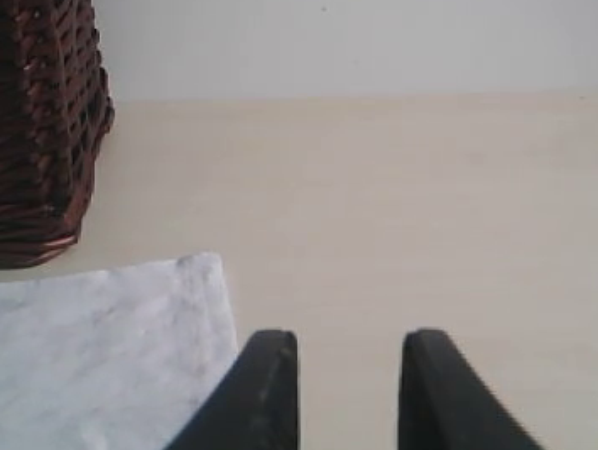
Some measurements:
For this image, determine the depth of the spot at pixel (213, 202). 55.3cm
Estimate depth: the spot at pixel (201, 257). 49.5cm
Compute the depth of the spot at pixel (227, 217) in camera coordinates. 53.7cm
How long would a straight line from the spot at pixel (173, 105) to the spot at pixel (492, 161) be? 26.4cm
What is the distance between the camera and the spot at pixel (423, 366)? 10.4cm
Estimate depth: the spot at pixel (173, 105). 68.6cm
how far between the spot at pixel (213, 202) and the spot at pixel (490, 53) 28.6cm
